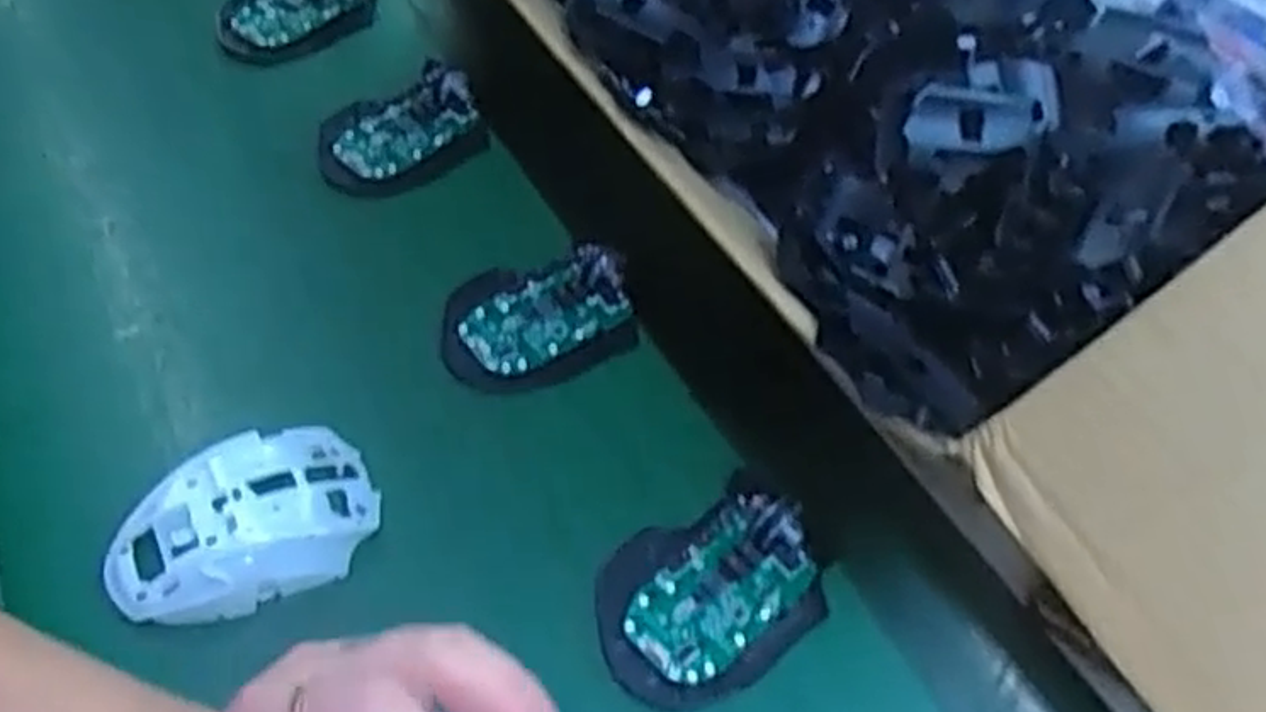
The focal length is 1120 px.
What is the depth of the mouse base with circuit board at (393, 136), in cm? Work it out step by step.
Edges: (324, 177), (475, 96)
Real size ≈ 10.1 cm
Size in the image = √((475 − 324)² + (177 − 96)²) = 171 px
Depth = focal length × real size / size in the image = 1120 × 10.1 / 171 = 66.2 cm
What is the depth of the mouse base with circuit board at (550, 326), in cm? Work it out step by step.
Edges: (441, 356), (631, 301)
Real size ≈ 10.2 cm
Size in the image = √((631 − 441)² + (356 − 301)²) = 198 px
Depth = focal length × real size / size in the image = 1120 × 10.2 / 198 = 57.7 cm
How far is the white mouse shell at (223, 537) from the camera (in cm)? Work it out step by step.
Edges: (103, 583), (372, 478)
Real size ≈ 12.3 cm
Size in the image = √((372 − 103)² + (583 − 478)²) = 289 px
Depth = focal length × real size / size in the image = 1120 × 12.3 / 289 = 47.7 cm
